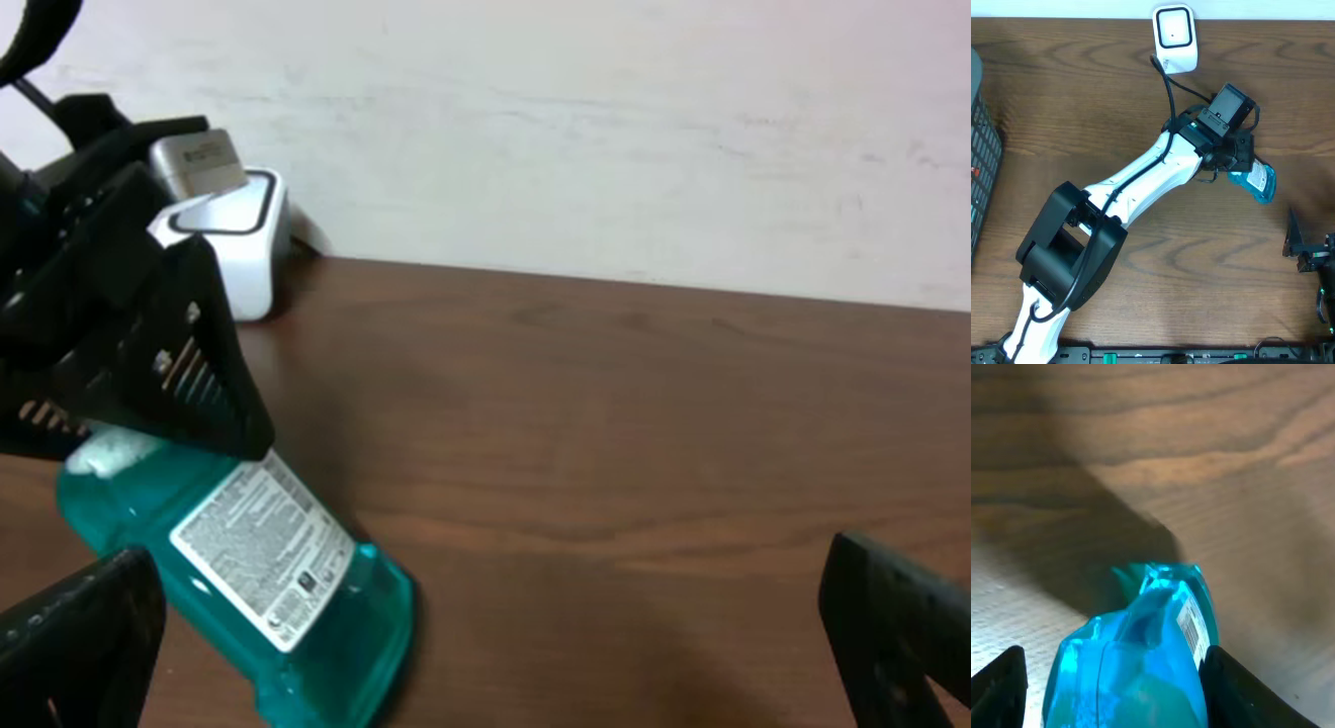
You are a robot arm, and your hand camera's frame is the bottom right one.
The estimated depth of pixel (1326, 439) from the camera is 0.26 metres.
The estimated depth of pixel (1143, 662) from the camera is 0.08 metres.
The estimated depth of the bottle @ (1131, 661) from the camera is 0.08 metres.
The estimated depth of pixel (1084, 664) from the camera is 0.08 metres.
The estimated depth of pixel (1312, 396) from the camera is 0.25 metres.
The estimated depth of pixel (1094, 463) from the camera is 0.16 metres.
